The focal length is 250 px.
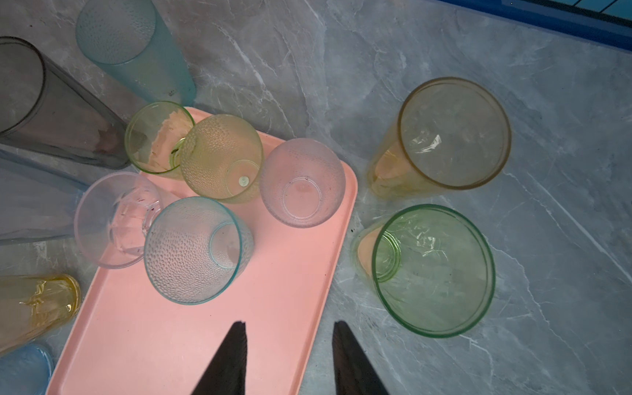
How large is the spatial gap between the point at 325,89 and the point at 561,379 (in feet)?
1.410

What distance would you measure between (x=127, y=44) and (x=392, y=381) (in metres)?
0.433

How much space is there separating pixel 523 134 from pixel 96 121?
517 mm

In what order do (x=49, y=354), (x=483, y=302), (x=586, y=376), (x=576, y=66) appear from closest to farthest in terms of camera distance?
(x=483, y=302) < (x=49, y=354) < (x=586, y=376) < (x=576, y=66)

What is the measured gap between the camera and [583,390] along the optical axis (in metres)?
0.310

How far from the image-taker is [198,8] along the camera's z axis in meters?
0.350

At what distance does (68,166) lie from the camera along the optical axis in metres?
0.303

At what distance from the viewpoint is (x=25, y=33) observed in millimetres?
327

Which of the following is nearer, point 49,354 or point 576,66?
point 49,354

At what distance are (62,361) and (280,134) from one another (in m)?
0.363

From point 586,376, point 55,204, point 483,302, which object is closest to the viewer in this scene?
point 483,302

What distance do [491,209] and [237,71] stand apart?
380mm

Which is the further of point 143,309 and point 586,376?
point 586,376

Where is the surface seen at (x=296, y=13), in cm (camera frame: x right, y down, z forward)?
(-3.0, -25.3, 35.9)

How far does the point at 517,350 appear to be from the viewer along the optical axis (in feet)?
1.022

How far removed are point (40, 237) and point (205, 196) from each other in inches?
6.89

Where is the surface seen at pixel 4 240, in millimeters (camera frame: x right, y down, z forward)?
(-267, 35, 188)

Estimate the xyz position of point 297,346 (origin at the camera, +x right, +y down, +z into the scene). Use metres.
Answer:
(-0.023, 0.163, 0.290)

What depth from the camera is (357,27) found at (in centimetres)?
36.2

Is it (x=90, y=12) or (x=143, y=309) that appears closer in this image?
(x=90, y=12)

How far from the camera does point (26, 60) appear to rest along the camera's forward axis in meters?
0.194

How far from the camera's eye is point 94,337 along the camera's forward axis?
0.275 m

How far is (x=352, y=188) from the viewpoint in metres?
0.319
